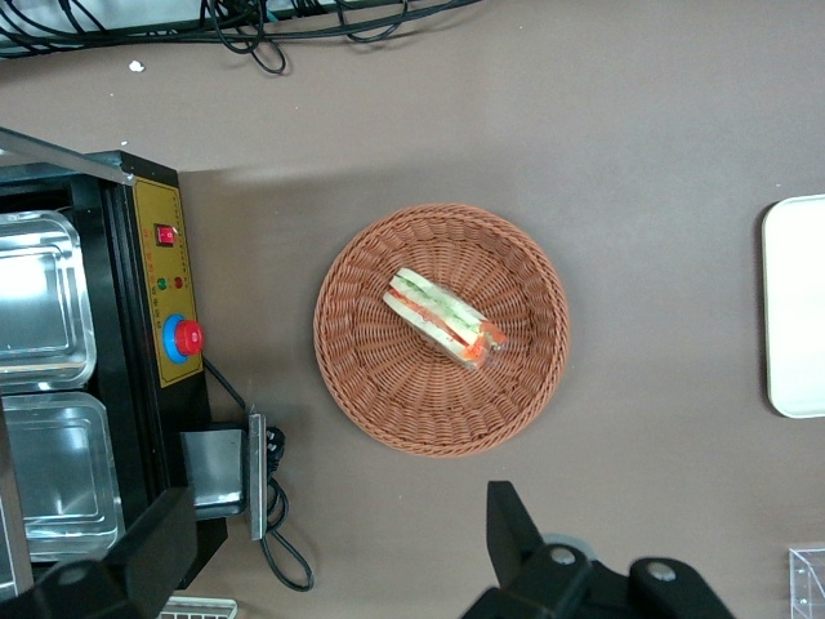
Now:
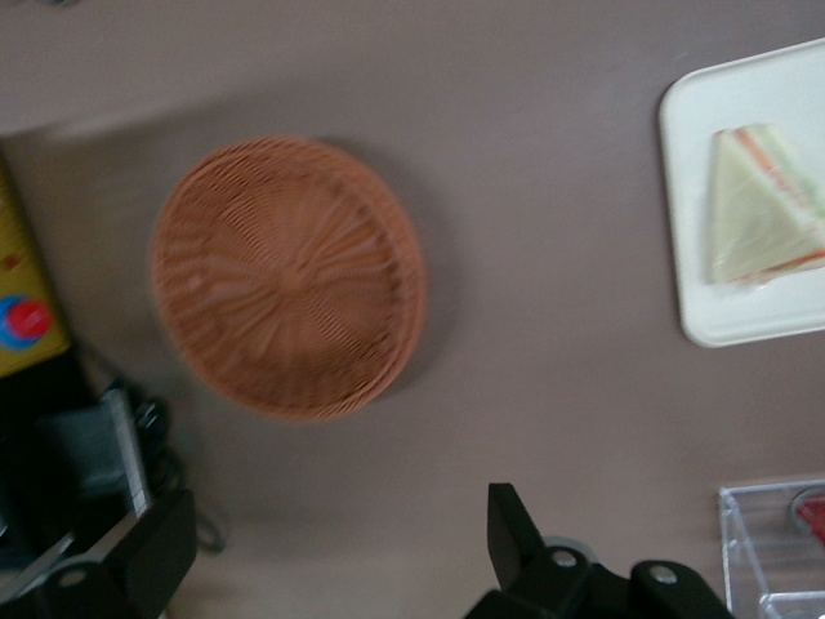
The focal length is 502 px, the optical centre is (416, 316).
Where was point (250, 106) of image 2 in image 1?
[422, 176]
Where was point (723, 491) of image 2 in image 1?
[793, 552]
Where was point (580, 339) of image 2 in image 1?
[680, 403]
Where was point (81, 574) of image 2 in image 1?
on the gripper
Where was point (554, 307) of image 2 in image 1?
[661, 373]
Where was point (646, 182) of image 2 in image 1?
[745, 277]
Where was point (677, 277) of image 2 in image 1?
[765, 357]
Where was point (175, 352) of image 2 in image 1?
[304, 384]
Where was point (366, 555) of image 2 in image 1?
[456, 599]
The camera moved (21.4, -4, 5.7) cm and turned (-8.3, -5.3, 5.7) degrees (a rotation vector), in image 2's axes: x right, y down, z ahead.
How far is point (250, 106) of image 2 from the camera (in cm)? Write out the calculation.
In image 1: (422, 176)
Lens distortion: small
Corrected for the turn = (422, 176) rotated by (8.3, 5.3, -5.7) degrees = (452, 91)
Parallax in x = 452 - 250 = 202 px
Pixels from centre = 452 - 416 = 36 px
Depth = (focal length * move right - pixels from centre * move ahead) / parallax = (502 * 21.4 - 36 * 5.7) / 202 = (10742.8 - 205.2) / 202 = 10537.6 / 202 = 52.2 cm
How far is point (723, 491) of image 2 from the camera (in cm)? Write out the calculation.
In image 1: (793, 552)
Lens distortion: small
Corrected for the turn = (793, 552) rotated by (8.3, 5.3, -5.7) degrees = (868, 442)
Parallax in x = 868 - 723 = 145 px
Pixels from centre = 868 - 416 = 452 px
Depth = (focal length * move right - pixels from centre * move ahead) / parallax = (502 * 21.4 - 452 * 5.7) / 145 = (10742.8 - 2576.4) / 145 = 8166.4 / 145 = 56.3 cm
